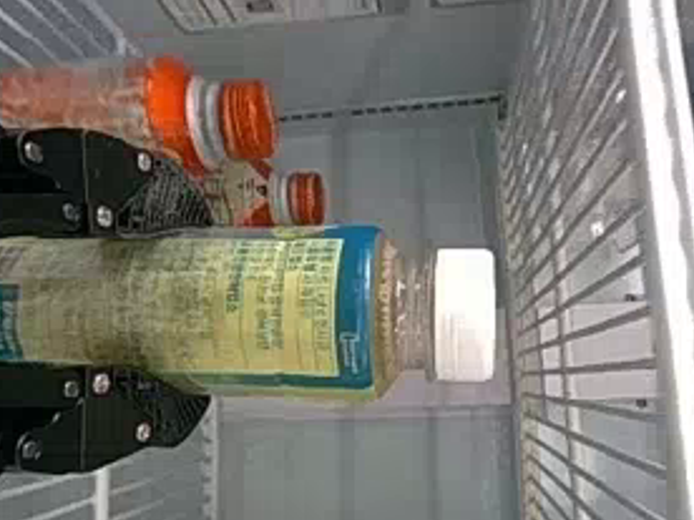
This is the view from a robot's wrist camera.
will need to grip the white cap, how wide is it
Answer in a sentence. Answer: The white cap measures 18 millimetres across.
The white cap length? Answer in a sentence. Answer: The length of the white cap is about 38 millimetres.
